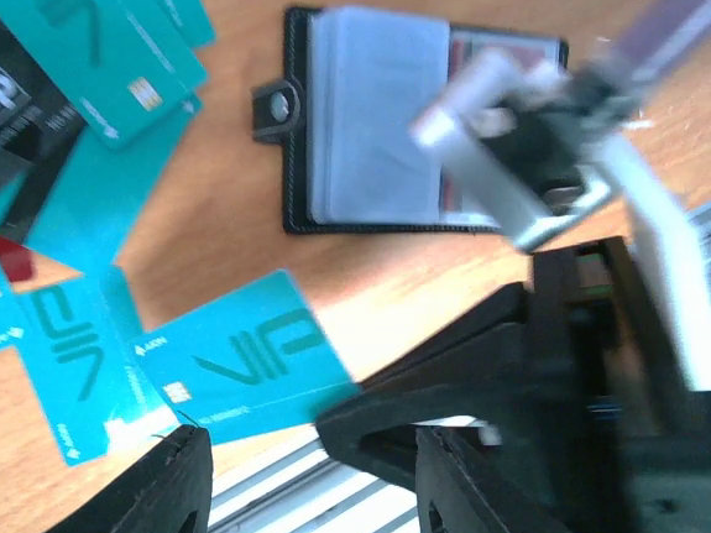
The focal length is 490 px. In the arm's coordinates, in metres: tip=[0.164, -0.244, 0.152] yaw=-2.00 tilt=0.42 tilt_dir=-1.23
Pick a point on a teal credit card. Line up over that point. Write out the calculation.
Teal credit card: pixel (247, 365)
Going straight down, the gripper lands at: (251, 350)
Gap right in the picture ≈ -0.001 m
Gap up in the picture ≈ -0.006 m
Picture right, in the arm's axes = (cos(yaw), sin(yaw)) = (cos(-2.00), sin(-2.00)) = (-0.416, -0.909)
Picture up, in the arm's axes = (-sin(yaw), cos(yaw)) = (0.909, -0.416)
Move = gap right * picture right + gap up * picture up = -0.001 * (-0.416, -0.909) + (-0.006) * (0.909, -0.416) = (-0.005, 0.003) m
New position = tip + move = (0.164, -0.244) + (-0.005, 0.003) = (0.159, -0.241) m
Distance to move = sqrt((-0.005)^2 + 0.003^2) = 0.006 m
Lined up to begin with (within 0.02 m)? 0.006 < 0.02, so yes
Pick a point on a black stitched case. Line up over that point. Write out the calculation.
Black stitched case: pixel (281, 99)
Going straight down, the gripper lands at: (251, 350)
Gap right in the picture ≈ 0.019 m
Gap up in the picture ≈ 0.088 m
Picture right, in the arm's axes = (cos(yaw), sin(yaw)) = (cos(-2.00), sin(-2.00)) = (-0.416, -0.909)
Picture up, in the arm's axes = (-sin(yaw), cos(yaw)) = (0.909, -0.416)
Move = gap right * picture right + gap up * picture up = 0.019 * (-0.416, -0.909) + 0.088 * (0.909, -0.416) = (0.072, -0.054) m
New position = tip + move = (0.164, -0.244) + (0.072, -0.054) = (0.236, -0.298) m
Distance to move = sqrt(0.072^2 + (-0.054)^2) = 0.090 m
Lined up to begin with (within 0.02 m)? 0.090 >= 0.02, so no
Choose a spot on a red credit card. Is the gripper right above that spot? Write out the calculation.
Red credit card: pixel (14, 256)
Going straight down, the gripper lands at: (251, 350)
Gap right in the picture ≈ -0.089 m
Gap up in the picture ≈ 0.025 m
Picture right, in the arm's axes = (cos(yaw), sin(yaw)) = (cos(-2.00), sin(-2.00)) = (-0.416, -0.909)
Picture up, in the arm's axes = (-sin(yaw), cos(yaw)) = (0.909, -0.416)
Move = gap right * picture right + gap up * picture up = -0.089 * (-0.416, -0.909) + 0.025 * (0.909, -0.416) = (0.060, 0.071) m
New position = tip + move = (0.164, -0.244) + (0.060, 0.071) = (0.224, -0.173) m
Distance to move = sqrt(0.060^2 + 0.071^2) = 0.093 m
Lined up (within 0.02 m)? 0.093 >= 0.02, so no
